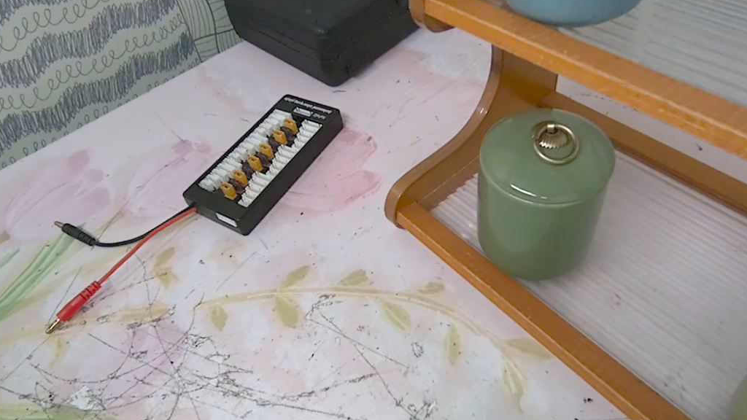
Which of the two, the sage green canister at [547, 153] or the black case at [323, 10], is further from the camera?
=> the black case
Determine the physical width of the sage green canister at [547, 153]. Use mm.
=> 67 millimeters
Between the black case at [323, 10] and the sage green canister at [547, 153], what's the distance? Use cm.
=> 30.9 centimeters
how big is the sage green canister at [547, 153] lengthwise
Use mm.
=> 95 millimeters
